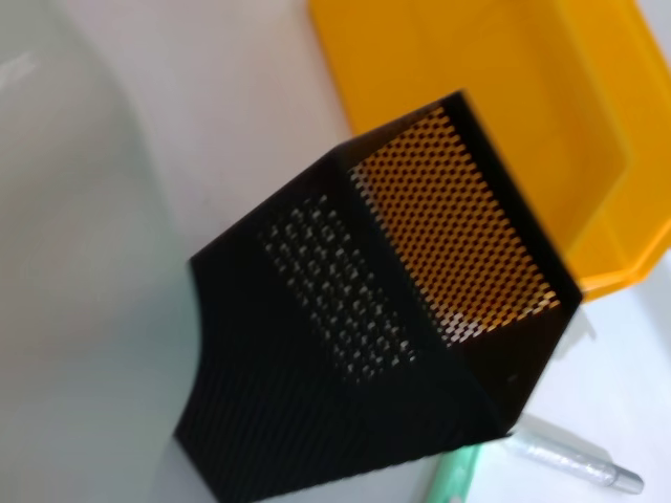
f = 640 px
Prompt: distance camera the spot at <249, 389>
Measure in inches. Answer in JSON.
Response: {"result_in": 6.9}

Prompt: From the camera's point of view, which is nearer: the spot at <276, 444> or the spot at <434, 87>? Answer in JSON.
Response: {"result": "spot at <276, 444>"}

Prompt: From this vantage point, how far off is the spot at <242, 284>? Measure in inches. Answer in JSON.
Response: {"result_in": 6.3}

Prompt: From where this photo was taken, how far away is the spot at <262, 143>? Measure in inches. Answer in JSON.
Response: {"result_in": 11.3}

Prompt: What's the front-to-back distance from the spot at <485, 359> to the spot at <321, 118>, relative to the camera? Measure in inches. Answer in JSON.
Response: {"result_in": 5.6}

